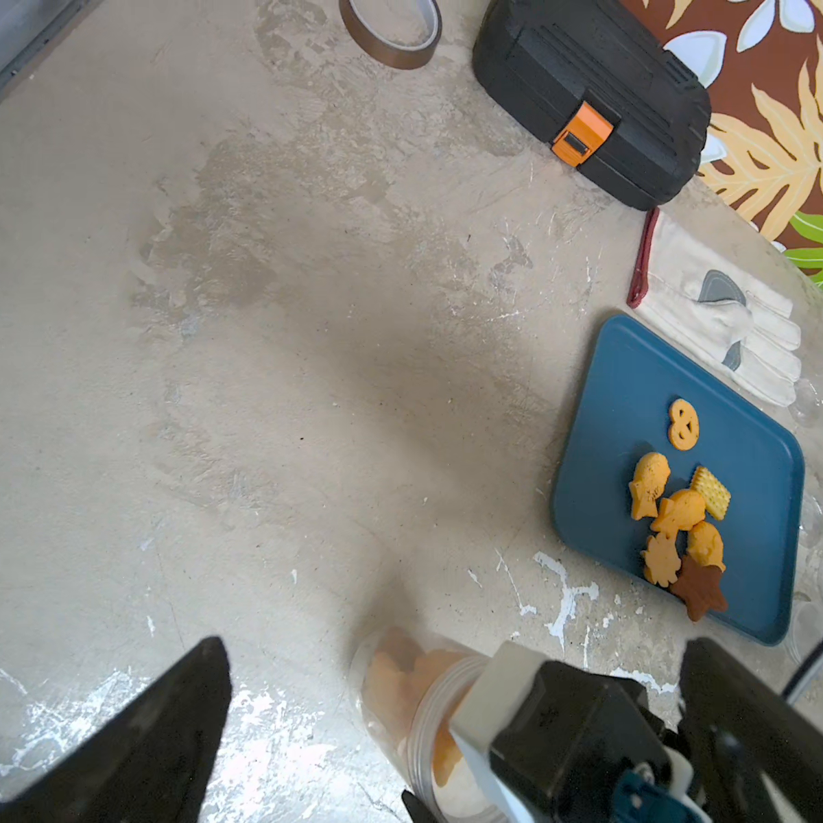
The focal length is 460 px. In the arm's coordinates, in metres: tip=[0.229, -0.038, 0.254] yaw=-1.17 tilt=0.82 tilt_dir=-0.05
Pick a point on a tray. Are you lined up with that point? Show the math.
Tray: pixel (614, 399)
Where the gripper would land, going straight down: (304, 573)
Offset right in the image ≈ 0.272 m
Offset up in the image ≈ 0.139 m
Image right, in the arm's axes = (cos(yaw), sin(yaw)) = (cos(-1.17), sin(-1.17)) = (0.390, -0.921)
Image up, in the arm's axes = (-sin(yaw), cos(yaw)) = (0.921, 0.390)
Move = offset right · image right + offset up · image up = 0.272 · (0.390, -0.921) + 0.139 · (0.921, 0.390) = (0.234, -0.196) m
Goal = tip + move = (0.229, -0.038) + (0.234, -0.196) = (0.463, -0.234) m
Distance to move = √(0.234² + (-0.196)²) = 0.305 m
Lined up (within 0.02 m)? 0.305 ≥ 0.02, so no
